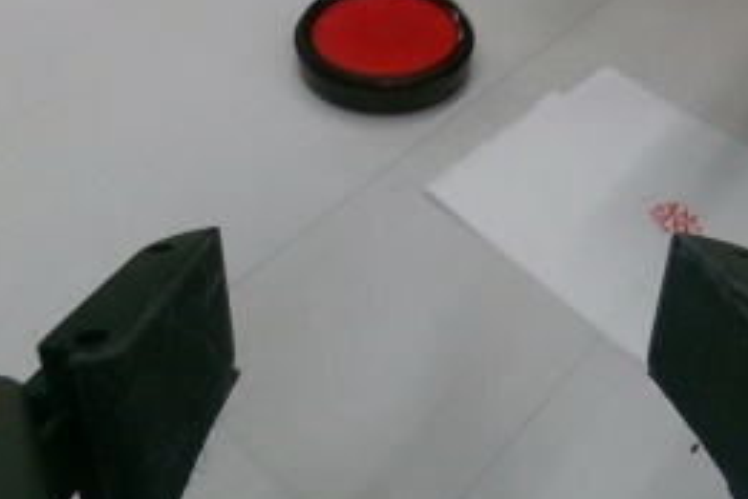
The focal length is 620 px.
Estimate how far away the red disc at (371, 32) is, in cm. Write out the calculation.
Physical size ≈ 5.6 cm
Opposite edges: (313, 32), (459, 32)
Size in pixels = 459 - 313 = 146 px
Distance = focal length * physical size / size in pixels = 620 * 5.6 / 146 = 23.8 cm
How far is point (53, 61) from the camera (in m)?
0.244
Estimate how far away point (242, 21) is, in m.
0.260
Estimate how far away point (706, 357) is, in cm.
9.1
